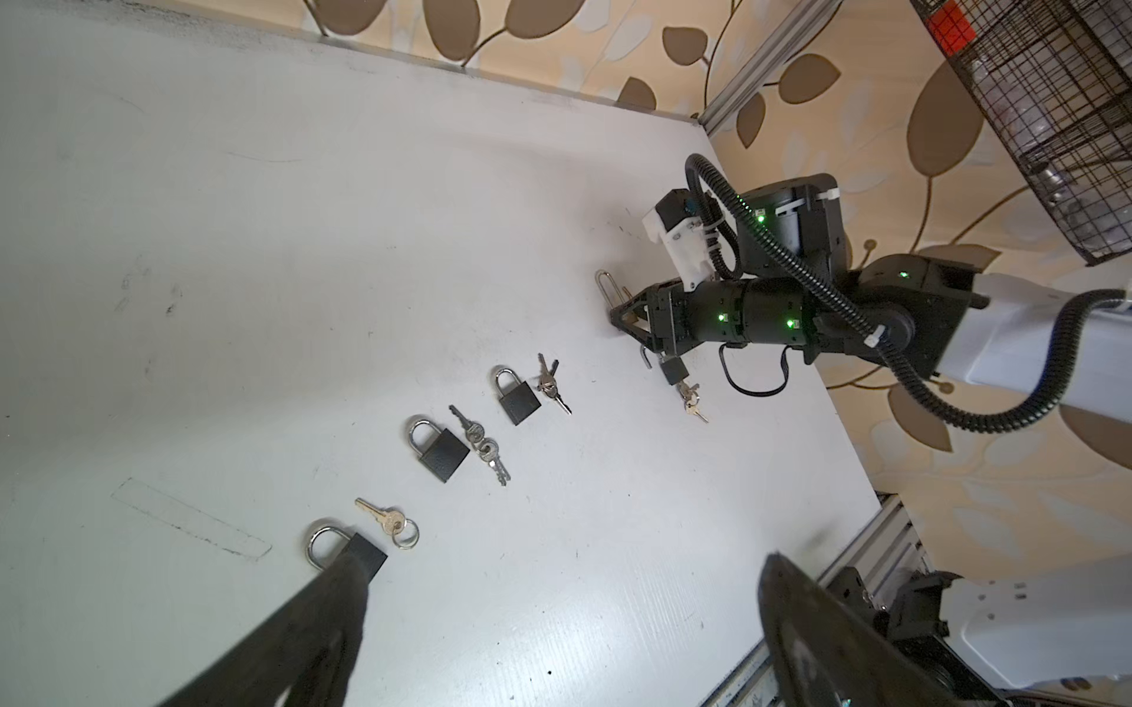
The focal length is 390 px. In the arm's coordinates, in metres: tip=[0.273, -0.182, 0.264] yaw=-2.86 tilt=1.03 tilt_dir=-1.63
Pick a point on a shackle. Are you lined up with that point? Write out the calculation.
Shackle: at (605, 287)
Where the gripper would land, going straight down: (395, 575)
Error right in the image ≈ 0.192 m
Error up in the image ≈ 0.295 m
Image right, in the arm's axes = (cos(yaw), sin(yaw)) = (cos(-2.86), sin(-2.86)) = (-0.961, -0.278)
Image up, in the arm's axes = (-sin(yaw), cos(yaw)) = (0.278, -0.961)
Move = error right * image right + error up * image up = 0.192 * (-0.961, -0.278) + 0.295 * (0.278, -0.961) = (-0.103, -0.337) m
Target = tip + move = (0.273, -0.182) + (-0.103, -0.337) = (0.170, -0.519) m
Length of the move = sqrt((-0.103)^2 + (-0.337)^2) = 0.352 m
Lined up (within 0.02 m)? 0.352 >= 0.02, so no
